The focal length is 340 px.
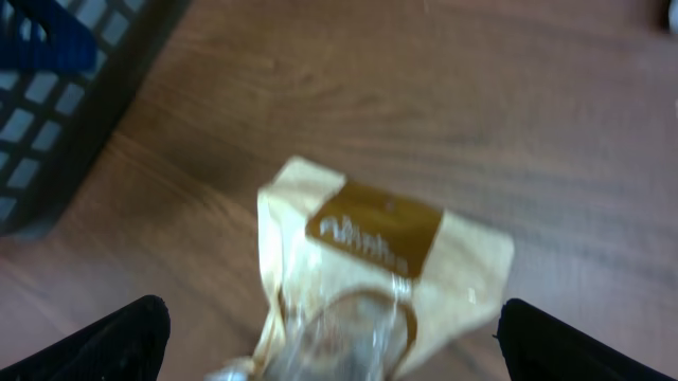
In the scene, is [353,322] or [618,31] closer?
[353,322]

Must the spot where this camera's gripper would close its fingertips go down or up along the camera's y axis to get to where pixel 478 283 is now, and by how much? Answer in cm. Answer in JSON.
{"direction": "down", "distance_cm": 2.0}

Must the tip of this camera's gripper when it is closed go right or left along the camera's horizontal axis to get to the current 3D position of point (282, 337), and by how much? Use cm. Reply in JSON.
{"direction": "left", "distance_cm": 3.4}

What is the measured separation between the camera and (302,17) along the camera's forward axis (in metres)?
0.31

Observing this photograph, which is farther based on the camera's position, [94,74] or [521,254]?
[94,74]

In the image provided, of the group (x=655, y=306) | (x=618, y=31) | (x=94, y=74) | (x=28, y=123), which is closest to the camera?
(x=655, y=306)

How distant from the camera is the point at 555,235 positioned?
7.88 inches

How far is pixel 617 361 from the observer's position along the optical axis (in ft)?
0.20

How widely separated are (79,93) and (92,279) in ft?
0.54

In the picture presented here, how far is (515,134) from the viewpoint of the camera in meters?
0.22

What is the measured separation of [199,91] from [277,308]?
0.705 ft

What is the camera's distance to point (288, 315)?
21.1 centimetres

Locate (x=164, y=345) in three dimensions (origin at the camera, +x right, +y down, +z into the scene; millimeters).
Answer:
(-48, 44, 95)

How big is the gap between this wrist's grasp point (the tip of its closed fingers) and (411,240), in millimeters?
116

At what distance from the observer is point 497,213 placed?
21.4cm

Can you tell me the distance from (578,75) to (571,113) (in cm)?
2.8

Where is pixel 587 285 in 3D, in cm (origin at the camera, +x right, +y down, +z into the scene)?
(14.0, 5.3, 18.9)

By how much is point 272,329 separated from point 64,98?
25.9 centimetres

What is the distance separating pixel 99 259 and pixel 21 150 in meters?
0.11

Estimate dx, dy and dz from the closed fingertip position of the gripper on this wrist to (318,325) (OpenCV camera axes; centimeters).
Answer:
(-1.0, 4.5, 10.5)

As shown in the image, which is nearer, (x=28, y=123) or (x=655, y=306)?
(x=655, y=306)

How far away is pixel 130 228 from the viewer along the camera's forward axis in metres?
0.30

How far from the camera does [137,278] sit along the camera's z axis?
0.29 metres

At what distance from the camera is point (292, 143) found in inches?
10.78

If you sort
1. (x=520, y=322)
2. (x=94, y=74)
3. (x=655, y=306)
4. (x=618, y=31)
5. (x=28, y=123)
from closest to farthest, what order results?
(x=520, y=322) < (x=655, y=306) < (x=618, y=31) < (x=28, y=123) < (x=94, y=74)

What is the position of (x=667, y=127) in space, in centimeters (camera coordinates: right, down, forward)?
(19.2, -3.6, 19.8)

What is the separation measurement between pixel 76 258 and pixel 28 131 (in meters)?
0.12
